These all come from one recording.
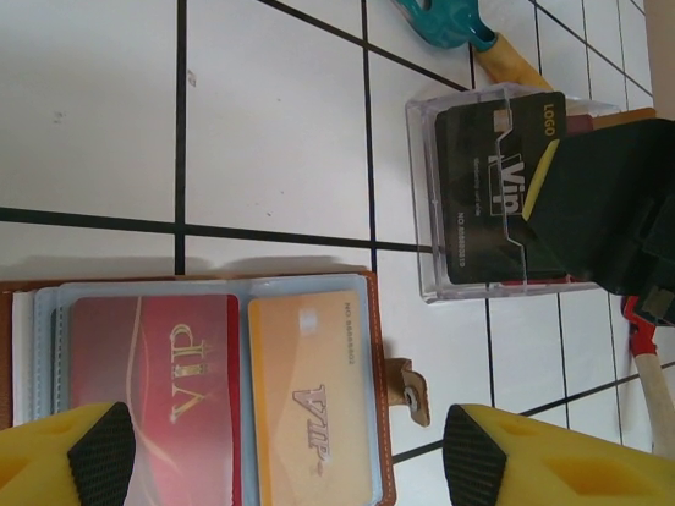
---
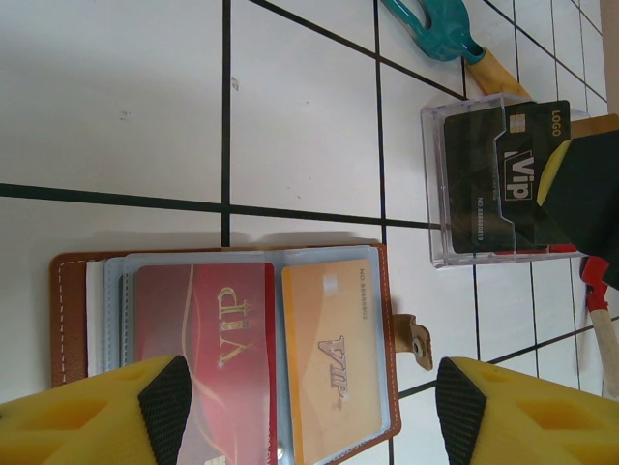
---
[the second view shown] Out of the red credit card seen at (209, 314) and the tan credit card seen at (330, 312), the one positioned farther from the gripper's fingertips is the tan credit card.
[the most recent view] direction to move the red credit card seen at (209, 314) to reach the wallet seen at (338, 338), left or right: right
